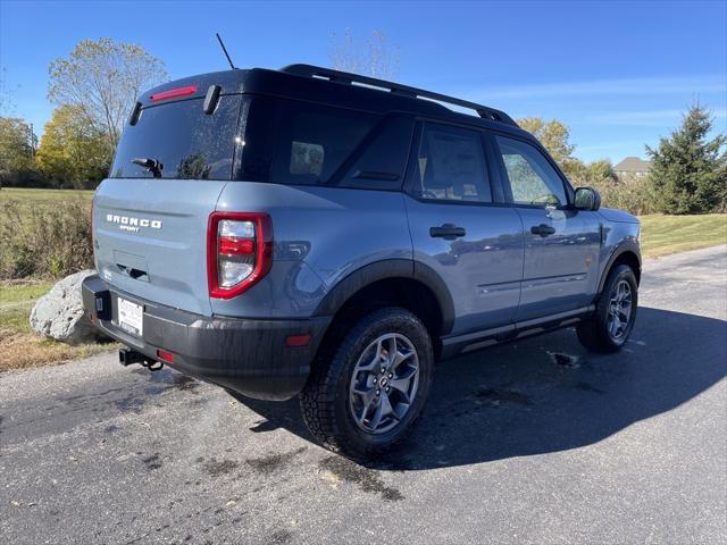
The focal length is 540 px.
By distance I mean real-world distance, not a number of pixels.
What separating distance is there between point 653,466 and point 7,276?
9.15 m

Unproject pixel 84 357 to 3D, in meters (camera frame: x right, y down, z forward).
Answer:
(-2.46, 0.75, 4.73)

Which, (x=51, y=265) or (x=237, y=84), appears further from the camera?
(x=51, y=265)

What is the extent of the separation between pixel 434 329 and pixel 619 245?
8.44ft

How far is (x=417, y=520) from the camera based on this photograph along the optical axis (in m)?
2.54

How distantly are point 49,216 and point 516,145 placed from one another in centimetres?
749

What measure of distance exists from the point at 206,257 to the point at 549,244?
273 centimetres

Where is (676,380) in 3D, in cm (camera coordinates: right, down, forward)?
(268, 93, 459)

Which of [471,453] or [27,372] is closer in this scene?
[471,453]

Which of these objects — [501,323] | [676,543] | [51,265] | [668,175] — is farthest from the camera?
[668,175]

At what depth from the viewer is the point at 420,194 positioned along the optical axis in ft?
10.8

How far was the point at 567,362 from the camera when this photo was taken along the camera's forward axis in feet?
16.3

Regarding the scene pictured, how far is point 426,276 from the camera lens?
10.5 feet

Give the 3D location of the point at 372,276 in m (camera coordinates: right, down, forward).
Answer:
(0.05, 0.02, 2.90)

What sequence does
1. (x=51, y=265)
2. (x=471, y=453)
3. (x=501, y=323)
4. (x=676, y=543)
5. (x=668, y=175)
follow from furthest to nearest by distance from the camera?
(x=668, y=175) → (x=51, y=265) → (x=501, y=323) → (x=471, y=453) → (x=676, y=543)

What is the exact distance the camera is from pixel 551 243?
4.18 m

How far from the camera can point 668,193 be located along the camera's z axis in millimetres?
28328

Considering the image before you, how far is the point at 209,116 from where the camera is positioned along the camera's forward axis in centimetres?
280

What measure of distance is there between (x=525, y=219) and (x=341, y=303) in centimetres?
186

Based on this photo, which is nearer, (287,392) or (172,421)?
(287,392)

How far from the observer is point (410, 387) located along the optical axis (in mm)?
3271

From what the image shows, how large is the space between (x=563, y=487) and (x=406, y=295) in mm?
1391

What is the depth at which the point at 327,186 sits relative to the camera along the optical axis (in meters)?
2.80
